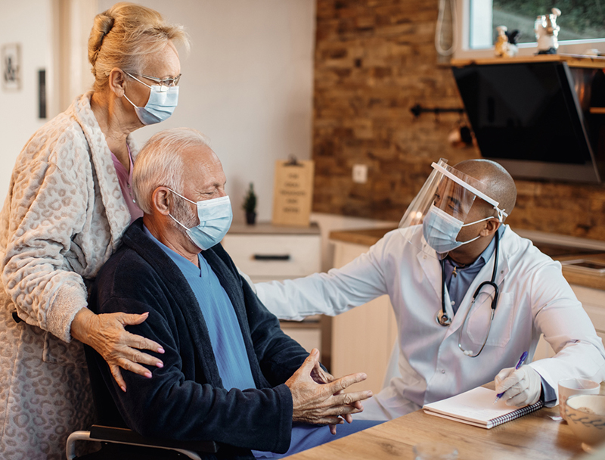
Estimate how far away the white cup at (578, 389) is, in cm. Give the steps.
Edges: (558, 389), (600, 389)
Real span ~ 8.5 cm
Apparent span = 600 - 558 = 42 px
Focal length ~ 640 px
Depth = focal length * real span / apparent span = 640 * 8.5 / 42 = 129.5 cm
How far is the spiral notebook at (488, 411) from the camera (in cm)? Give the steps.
Edges: (423, 408), (543, 403)
Real span ~ 25.2 cm
Apparent span = sqrt((543 - 423)**2 + (408 - 403)**2) = 120 px
Depth = focal length * real span / apparent span = 640 * 25.2 / 120 = 134.4 cm
